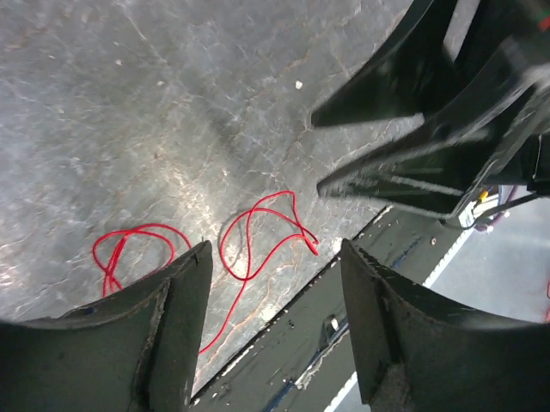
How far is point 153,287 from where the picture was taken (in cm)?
9.3

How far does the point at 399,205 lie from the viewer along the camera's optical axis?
0.659 ft

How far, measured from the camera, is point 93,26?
194 millimetres

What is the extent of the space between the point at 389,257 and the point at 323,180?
191 millimetres

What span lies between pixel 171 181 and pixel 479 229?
1.366ft

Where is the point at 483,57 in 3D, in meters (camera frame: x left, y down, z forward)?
(-0.100, -0.073, 0.164)

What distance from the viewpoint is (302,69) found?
10.91 inches

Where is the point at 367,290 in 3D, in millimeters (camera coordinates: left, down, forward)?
(-27, 26, 105)

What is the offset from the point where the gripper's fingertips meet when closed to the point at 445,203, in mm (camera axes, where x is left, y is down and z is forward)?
(-99, -21, 46)

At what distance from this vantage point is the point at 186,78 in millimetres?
226

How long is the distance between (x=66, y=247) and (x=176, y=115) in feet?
0.347

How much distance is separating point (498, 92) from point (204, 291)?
0.463 ft

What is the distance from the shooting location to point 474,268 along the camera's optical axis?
0.457 metres

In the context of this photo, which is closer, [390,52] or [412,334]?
[412,334]

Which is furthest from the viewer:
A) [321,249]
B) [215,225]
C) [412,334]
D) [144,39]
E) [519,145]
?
[321,249]

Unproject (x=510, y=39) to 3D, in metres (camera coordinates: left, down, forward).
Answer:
(-0.088, -0.064, 0.127)

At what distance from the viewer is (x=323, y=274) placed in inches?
12.11

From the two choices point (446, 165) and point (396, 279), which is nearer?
point (396, 279)

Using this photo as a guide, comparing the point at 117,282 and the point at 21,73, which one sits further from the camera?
the point at 117,282

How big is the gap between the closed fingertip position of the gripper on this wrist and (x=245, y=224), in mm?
113

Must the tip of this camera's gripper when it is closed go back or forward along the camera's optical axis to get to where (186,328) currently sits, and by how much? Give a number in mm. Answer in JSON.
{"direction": "back", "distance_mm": 41}

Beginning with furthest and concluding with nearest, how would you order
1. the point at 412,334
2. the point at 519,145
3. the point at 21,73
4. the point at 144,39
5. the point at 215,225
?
the point at 215,225, the point at 144,39, the point at 21,73, the point at 519,145, the point at 412,334

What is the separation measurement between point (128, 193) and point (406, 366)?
0.623ft

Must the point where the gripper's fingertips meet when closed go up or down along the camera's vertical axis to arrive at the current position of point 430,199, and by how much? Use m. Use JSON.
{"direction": "up", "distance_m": 0.024}

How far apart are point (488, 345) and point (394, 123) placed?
1.084ft

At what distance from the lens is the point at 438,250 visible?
403 millimetres

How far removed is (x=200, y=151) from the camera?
235 mm
